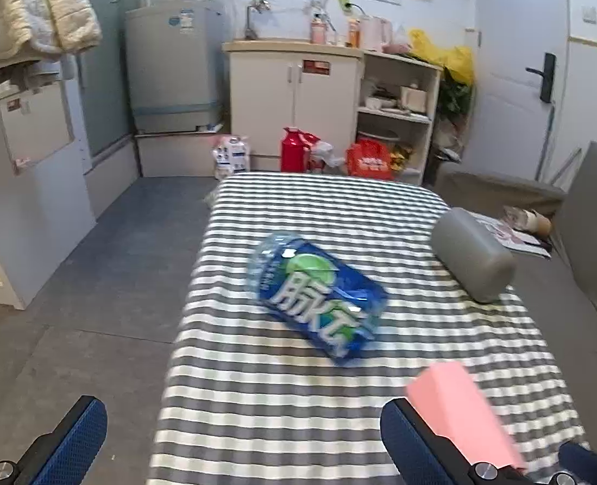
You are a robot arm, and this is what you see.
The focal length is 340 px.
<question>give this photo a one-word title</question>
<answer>tabletop</answer>
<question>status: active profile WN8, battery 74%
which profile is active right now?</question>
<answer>the active profile is WN8.</answer>
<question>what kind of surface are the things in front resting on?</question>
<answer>they're on a table with a dark and white checked cloth.</answer>
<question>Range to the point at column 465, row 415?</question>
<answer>The z-distance from the camera to the point at column 465, row 415 is 0.174 m.</answer>
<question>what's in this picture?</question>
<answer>a blue bottle with a printed label, a grey rounded object and a pink block sit on a checked tablecloth, with cabinets and a door in the background.</answer>
